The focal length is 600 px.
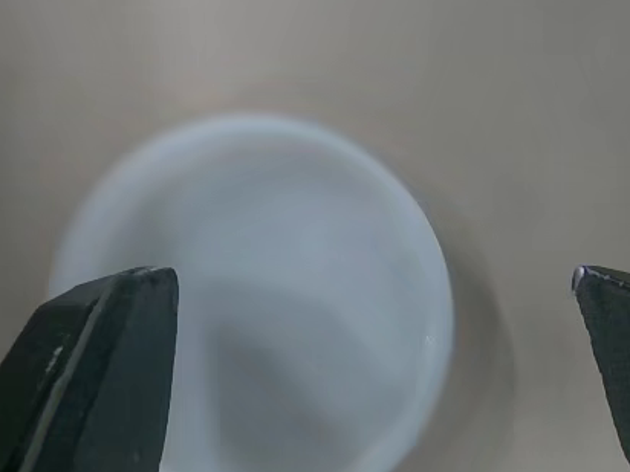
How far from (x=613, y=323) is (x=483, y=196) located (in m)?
0.035

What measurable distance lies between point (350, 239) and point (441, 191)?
0.020 meters

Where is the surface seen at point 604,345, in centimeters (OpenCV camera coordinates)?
(4.5, 1.7, 9.2)

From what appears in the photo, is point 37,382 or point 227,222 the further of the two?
point 227,222

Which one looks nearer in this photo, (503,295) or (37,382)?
(37,382)

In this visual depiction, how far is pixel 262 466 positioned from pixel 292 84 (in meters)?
0.073

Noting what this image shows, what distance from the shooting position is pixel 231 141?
114 millimetres

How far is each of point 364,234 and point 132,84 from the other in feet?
0.186

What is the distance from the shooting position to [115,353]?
70 mm

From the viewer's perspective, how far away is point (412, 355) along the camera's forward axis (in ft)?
0.362

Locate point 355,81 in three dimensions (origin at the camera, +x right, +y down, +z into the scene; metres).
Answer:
(0.008, -0.031, 0.119)

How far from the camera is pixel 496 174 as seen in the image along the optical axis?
0.377 ft

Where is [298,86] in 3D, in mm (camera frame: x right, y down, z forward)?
(-3, -30, 119)

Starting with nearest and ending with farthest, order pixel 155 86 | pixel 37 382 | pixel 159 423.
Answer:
pixel 37 382
pixel 159 423
pixel 155 86

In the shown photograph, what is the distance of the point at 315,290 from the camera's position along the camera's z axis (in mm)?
112

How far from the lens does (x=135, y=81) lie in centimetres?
12.2

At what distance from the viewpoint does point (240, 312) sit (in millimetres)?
112

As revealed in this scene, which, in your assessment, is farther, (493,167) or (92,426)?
(493,167)

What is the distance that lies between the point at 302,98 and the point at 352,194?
2.2 centimetres

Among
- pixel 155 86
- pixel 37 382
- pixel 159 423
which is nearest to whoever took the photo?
pixel 37 382

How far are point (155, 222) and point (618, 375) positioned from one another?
84mm

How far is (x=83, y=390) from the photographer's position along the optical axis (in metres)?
0.063

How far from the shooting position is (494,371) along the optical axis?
0.355 ft
